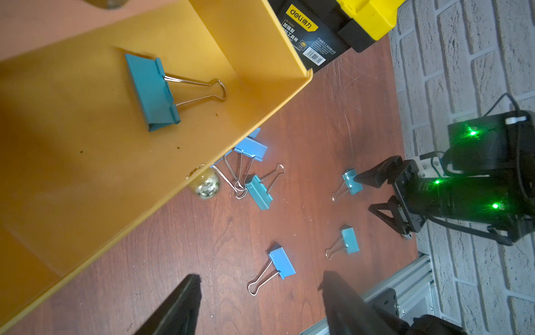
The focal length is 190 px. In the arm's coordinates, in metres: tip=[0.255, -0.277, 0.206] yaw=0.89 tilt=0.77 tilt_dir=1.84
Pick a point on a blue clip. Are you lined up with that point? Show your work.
Blue clip: pixel (282, 262)
Going straight down, the gripper lands at: (196, 227)
Offset right in the picture: about 0.137 m
Offset up in the picture: about -0.063 m
Picture right, in the arm's axes = (cos(yaw), sin(yaw)) = (cos(0.89), sin(0.89)) = (0.629, 0.777)
Picture up, in the arm's axes = (-sin(yaw), cos(yaw)) = (-0.777, 0.629)
Move = offset right * picture right + offset up * picture up = 0.137 * (0.629, 0.777) + (-0.063) * (-0.777, 0.629) = (0.135, 0.067) m
New position = tip + move = (0.255, -0.277) + (0.135, 0.067) = (0.390, -0.210) m
Distance to move = sqrt(0.135^2 + 0.067^2) = 0.151 m
Lined up (within 0.02 m)? 0.151 >= 0.02, so no
